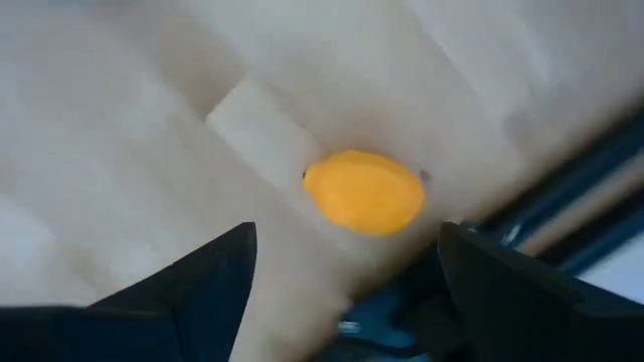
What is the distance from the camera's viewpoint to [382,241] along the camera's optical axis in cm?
23.8

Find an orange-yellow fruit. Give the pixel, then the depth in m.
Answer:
[364,193], 0.182 m

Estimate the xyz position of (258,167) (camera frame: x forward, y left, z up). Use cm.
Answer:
(21.8, 4.2, 0.8)

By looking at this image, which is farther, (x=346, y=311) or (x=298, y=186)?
(x=346, y=311)

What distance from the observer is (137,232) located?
0.235 m

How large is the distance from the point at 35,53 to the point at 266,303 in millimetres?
225

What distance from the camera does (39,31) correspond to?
190 mm

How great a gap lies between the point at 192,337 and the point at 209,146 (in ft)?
0.541

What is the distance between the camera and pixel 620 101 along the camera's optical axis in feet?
0.668

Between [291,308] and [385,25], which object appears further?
[291,308]

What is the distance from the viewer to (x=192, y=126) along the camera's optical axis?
209 mm

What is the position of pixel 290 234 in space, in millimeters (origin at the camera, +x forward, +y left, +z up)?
(236, 22, -40)

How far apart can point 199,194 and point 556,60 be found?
24.4cm

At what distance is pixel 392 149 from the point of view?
0.215 m

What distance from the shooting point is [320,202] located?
19.0 centimetres

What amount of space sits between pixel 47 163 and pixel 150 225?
7.7cm

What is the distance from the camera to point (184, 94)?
20.2cm

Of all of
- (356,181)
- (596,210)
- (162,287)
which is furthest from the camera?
(596,210)
